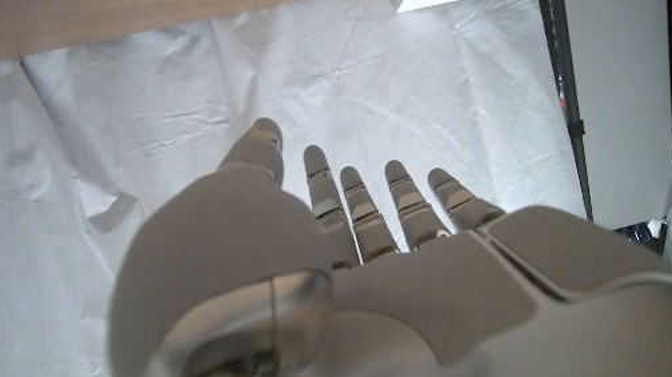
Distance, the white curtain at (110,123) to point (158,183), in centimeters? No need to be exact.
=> Somewhere around 11 cm.
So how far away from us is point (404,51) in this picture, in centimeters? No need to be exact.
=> About 48 cm.
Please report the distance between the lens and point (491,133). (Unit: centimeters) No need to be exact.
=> Its depth is about 50 cm.
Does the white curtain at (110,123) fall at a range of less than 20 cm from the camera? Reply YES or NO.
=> NO
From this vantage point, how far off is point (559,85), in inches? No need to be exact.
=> Looks like 20 in.
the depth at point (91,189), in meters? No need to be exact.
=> The depth is 0.48 m.
